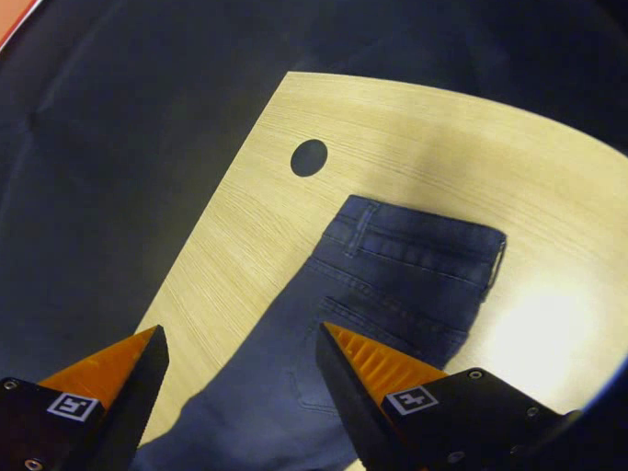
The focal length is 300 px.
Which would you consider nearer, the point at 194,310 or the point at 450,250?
the point at 450,250

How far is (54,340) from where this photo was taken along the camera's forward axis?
373 millimetres

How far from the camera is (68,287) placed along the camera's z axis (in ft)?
1.14

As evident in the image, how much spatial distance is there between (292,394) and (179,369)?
22.8cm

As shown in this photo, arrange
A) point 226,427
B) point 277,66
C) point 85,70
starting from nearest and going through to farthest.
point 85,70
point 226,427
point 277,66

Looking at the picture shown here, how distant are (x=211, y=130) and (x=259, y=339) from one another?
0.34 metres

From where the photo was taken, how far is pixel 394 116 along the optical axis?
1.040 feet

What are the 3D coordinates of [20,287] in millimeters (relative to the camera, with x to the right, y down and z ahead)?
(-433, 111, 274)

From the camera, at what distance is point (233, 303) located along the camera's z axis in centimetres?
37.9

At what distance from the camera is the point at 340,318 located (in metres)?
0.29

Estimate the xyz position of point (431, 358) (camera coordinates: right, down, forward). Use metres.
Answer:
(0.109, 0.119, 0.221)

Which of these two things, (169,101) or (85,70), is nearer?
(85,70)

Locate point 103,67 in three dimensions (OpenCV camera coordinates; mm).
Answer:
(-227, -219, 217)

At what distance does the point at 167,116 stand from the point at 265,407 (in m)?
0.44

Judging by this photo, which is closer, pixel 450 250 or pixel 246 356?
pixel 450 250

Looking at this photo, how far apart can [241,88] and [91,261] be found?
0.39 meters

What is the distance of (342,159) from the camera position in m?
0.35

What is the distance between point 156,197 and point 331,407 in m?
0.40

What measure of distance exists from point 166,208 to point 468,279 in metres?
0.42

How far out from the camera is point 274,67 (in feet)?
1.35

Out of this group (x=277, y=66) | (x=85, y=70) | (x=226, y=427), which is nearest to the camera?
(x=85, y=70)

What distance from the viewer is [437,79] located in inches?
17.18

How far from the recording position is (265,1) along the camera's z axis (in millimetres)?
309
